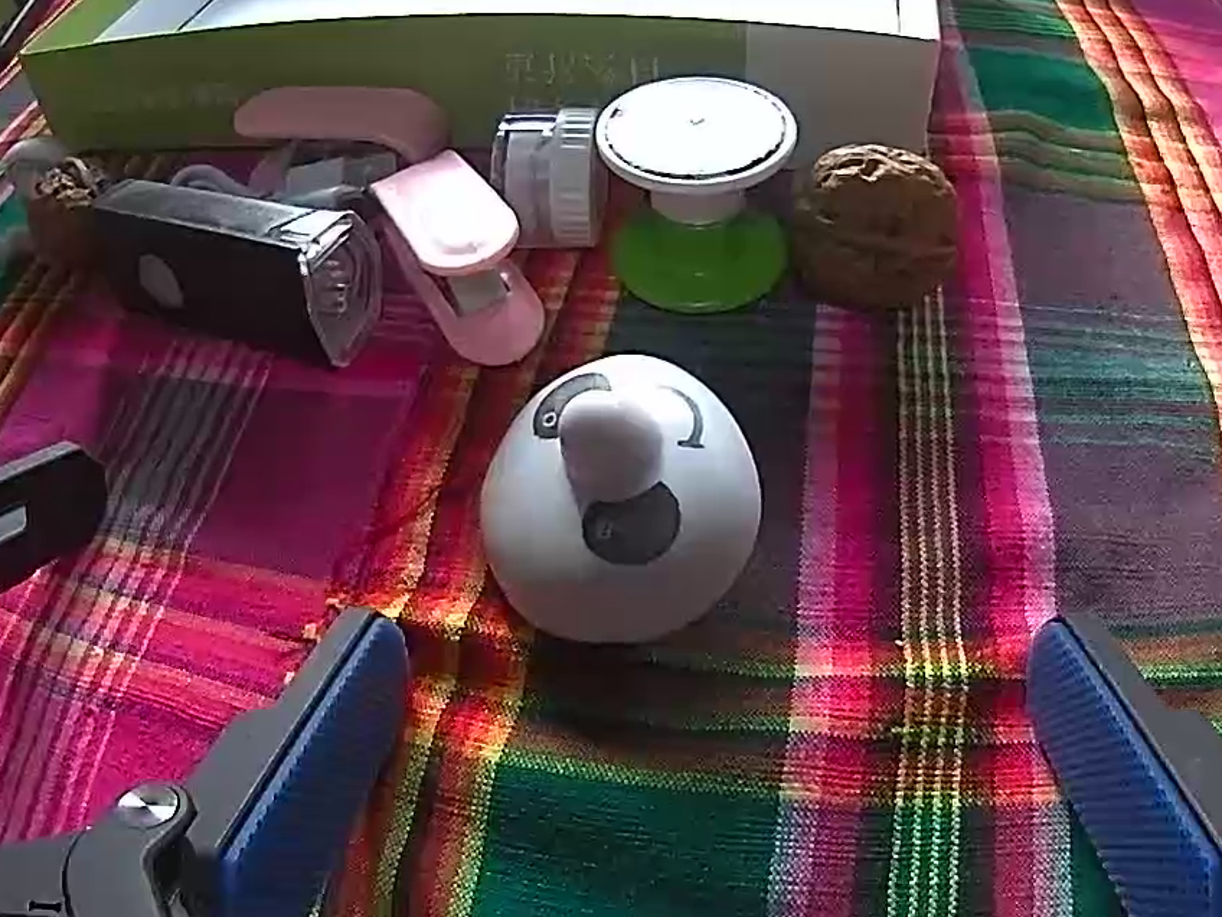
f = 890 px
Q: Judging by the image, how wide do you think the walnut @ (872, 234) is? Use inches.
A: Best guess: 1.1 inches.
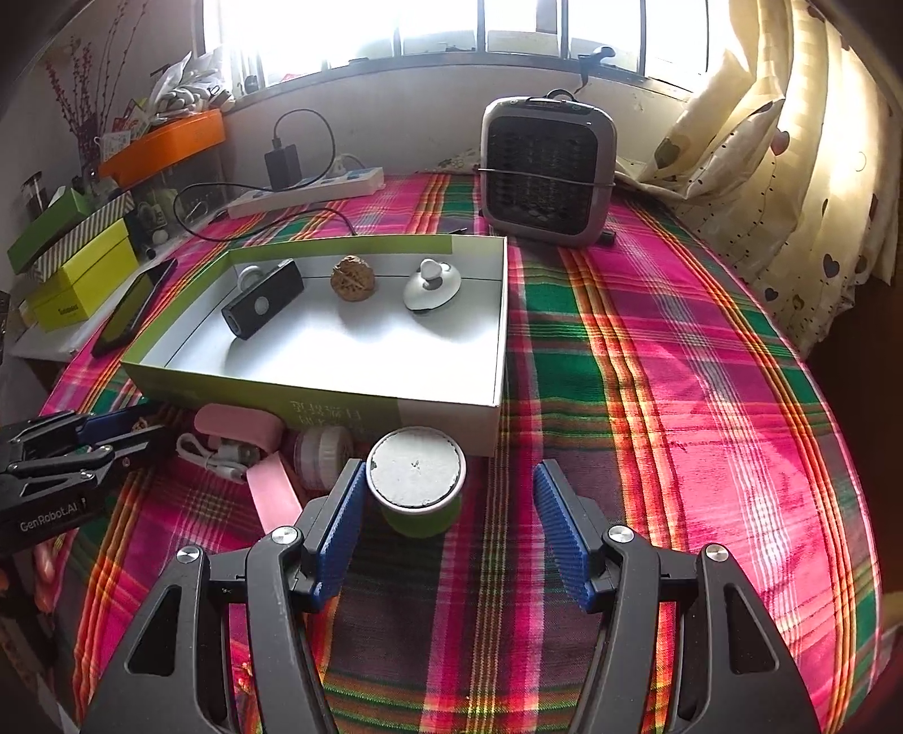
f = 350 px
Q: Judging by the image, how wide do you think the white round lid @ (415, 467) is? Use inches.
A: Best guess: 1.3 inches.
